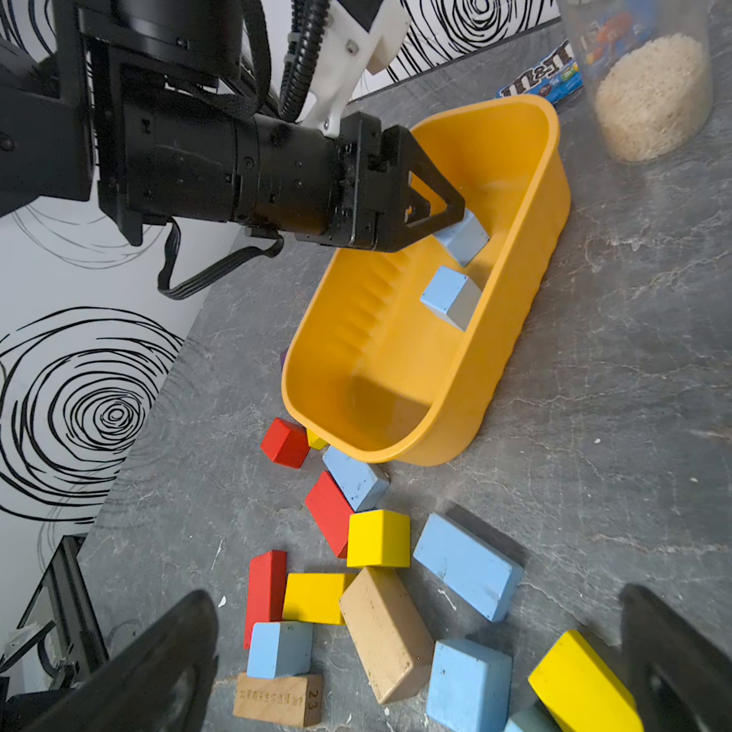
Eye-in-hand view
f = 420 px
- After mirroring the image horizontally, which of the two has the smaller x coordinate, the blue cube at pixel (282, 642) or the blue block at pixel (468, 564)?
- The blue block.
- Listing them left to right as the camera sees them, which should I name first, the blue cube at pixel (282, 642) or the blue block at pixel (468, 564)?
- The blue cube.
